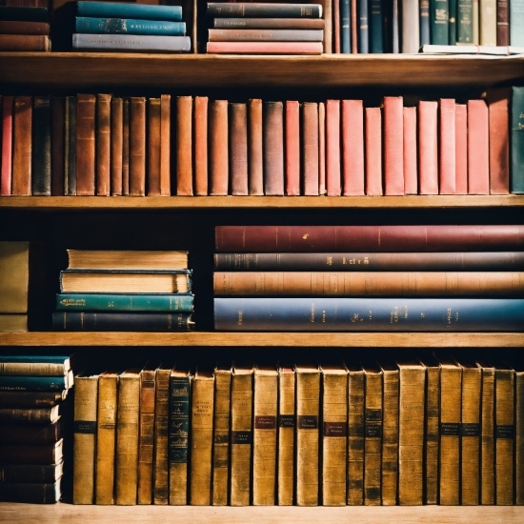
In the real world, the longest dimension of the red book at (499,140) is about 0.6 ft.
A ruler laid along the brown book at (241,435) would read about 0.7 ft.
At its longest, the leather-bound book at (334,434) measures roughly 0.7 ft.
